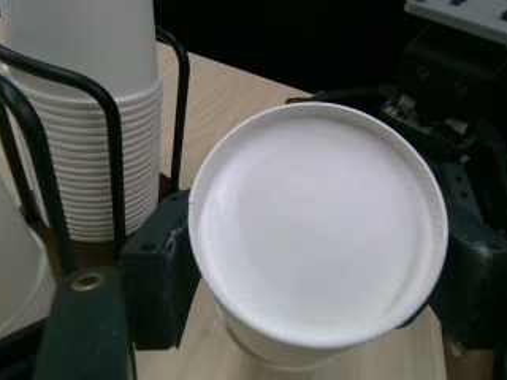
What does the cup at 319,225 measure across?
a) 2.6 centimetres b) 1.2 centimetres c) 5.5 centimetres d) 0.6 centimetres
c
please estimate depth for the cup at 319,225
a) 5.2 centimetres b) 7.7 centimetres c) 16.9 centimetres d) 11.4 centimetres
b
